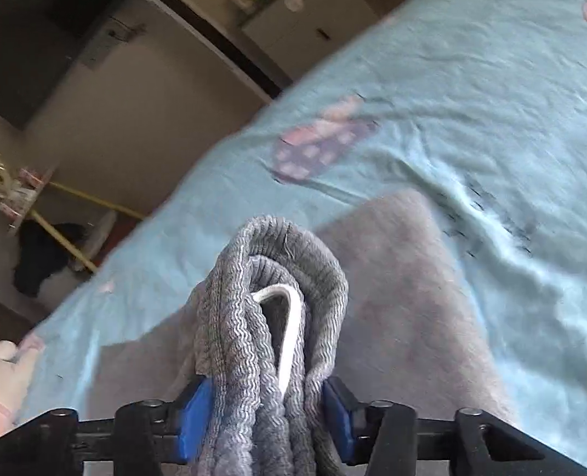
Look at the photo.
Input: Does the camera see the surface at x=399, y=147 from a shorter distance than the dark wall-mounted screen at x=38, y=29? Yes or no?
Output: yes
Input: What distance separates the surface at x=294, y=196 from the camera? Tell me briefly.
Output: Around 0.41 m.
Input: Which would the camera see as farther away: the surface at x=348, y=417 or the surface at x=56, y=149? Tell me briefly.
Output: The surface at x=56, y=149 is further away.
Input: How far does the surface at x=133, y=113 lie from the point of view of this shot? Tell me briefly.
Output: 1.80 m from the camera.
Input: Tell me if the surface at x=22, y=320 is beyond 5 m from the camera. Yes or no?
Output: no
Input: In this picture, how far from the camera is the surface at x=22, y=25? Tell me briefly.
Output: 1.36 m.
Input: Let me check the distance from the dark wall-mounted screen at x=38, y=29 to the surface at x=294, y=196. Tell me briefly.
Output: Roughly 1.74 m.
